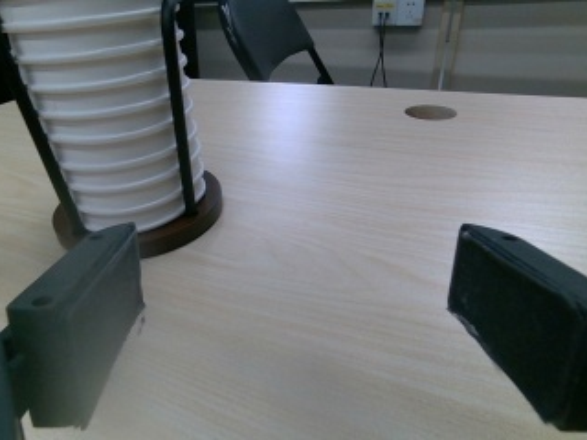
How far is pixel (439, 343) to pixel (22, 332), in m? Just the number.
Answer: 0.148
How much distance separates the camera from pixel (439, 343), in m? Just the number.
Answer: 0.164
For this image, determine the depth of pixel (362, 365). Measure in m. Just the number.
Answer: 0.155
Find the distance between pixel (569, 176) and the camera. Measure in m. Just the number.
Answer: 0.284
